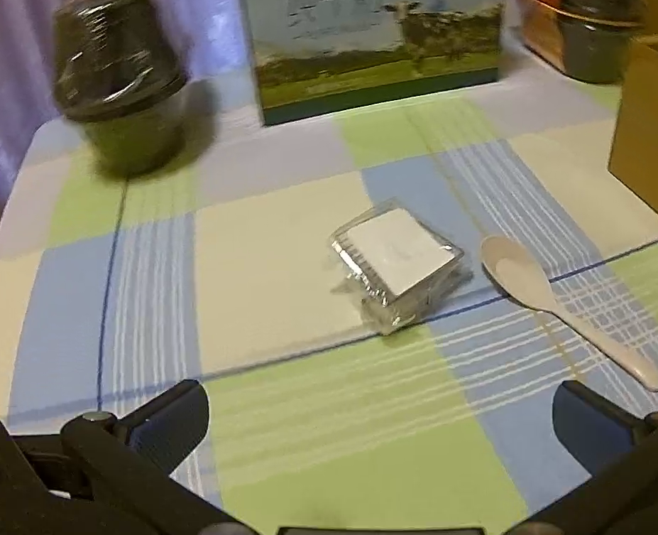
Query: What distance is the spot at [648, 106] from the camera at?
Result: Somewhere near 0.349 m.
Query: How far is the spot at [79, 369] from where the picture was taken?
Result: Approximately 0.331 m.
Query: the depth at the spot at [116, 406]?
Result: It's roughly 0.309 m from the lens.
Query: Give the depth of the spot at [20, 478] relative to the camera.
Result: Maybe 0.070 m.
